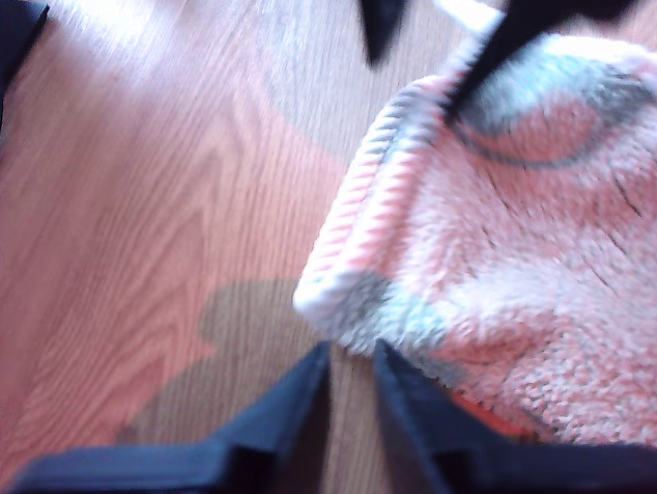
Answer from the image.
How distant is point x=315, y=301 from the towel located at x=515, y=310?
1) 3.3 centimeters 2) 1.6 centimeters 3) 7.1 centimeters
3) 7.1 centimeters
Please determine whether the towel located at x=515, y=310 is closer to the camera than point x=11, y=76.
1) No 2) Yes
2) Yes
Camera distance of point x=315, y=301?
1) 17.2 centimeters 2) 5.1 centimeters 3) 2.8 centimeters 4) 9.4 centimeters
1) 17.2 centimeters
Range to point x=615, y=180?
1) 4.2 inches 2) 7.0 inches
2) 7.0 inches
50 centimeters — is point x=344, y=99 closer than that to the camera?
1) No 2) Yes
2) Yes
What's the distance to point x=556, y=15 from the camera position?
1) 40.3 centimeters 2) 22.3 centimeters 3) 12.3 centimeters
3) 12.3 centimeters
